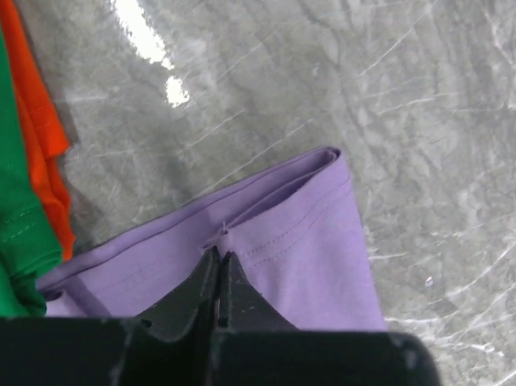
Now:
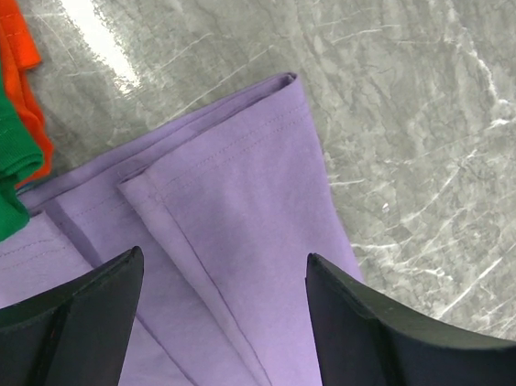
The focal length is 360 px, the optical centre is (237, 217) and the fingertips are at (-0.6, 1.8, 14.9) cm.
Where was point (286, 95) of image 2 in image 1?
[330, 173]
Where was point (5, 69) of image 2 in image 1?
[31, 162]
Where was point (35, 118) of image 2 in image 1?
[59, 205]
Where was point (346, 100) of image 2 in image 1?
[391, 172]
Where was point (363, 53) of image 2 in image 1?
[412, 123]
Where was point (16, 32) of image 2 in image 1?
[45, 124]
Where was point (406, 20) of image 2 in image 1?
[464, 87]
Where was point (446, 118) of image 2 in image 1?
[506, 188]
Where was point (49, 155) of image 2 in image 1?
[71, 245]
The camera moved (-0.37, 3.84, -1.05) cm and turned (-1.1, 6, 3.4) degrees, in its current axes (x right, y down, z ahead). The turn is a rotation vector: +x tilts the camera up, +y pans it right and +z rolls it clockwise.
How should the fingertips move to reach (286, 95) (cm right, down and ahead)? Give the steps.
Match in image 1: (330, 173)
Lens distortion: small
With the camera's turn undone = (330, 173) rotated by (1.1, -6, -3.4) degrees = (288, 163)
Disparity in y = 163 − 95 = 68 px
Pixels from centre = 163 − 217 = -54 px
Depth = (focal length × move down − pixels from centre × move ahead) ÷ disparity = (360 × 3.84 − (-54) × (-1.05)) ÷ 68 = (1382.4 − 56.7) ÷ 68 = 1325.7 ÷ 68 = 19.5 cm
Right of the camera = (x − centre x) × depth ÷ focal length = (286 − 237) × 19.5 ÷ 360 = 2.7 cm
Down from the camera = (y − centre y) × depth ÷ focal length = (95 − 217) × 19.5 ÷ 360 = -6.6 cm
From the fingertips = (right, down, depth) − fingertips = (2.7, -6.6, 19.5) − (-0.6, 1.8, 14.9) = (3.3, -8.4, 4.6) cm
Between the fingers? no
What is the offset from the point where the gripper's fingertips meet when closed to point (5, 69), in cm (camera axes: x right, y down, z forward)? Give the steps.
Match in image 1: (31, 162)
Lens distortion: small
With the camera's turn undone = (31, 162) rotated by (1.1, -6, -3.4) degrees = (-27, 165)
Disparity in y = 165 − 69 = 96 px
Pixels from centre = 165 − 217 = -52 px
Depth = (focal length × move down − pixels from centre × move ahead) ÷ disparity = (360 × 3.84 − (-52) × (-1.05)) ÷ 96 = (1382.4 − 54.6) ÷ 96 = 1327.8 ÷ 96 = 13.8 cm
Right of the camera ≈ -9.0 cm
Down from the camera ≈ -5.8 cm
From the fingertips = (right, down, depth) − fingertips = (-9.0, -5.8, 13.8) − (-0.6, 1.8, 14.9) = (-8.4, -7.6, -1.1) cm
Between the fingers? no
